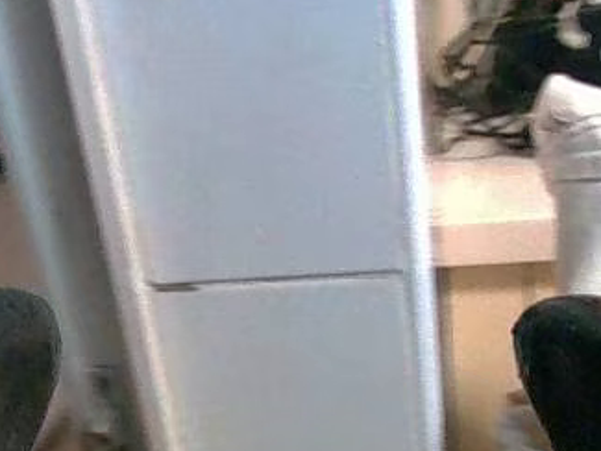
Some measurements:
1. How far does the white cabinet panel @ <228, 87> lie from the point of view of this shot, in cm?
30.5 centimetres
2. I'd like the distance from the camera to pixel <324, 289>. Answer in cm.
32.8 centimetres
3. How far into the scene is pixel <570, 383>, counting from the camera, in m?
0.092 metres
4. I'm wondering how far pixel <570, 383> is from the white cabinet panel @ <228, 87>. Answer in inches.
9.2 inches
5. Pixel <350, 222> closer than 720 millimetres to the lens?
yes
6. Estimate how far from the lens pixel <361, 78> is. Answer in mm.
301 millimetres
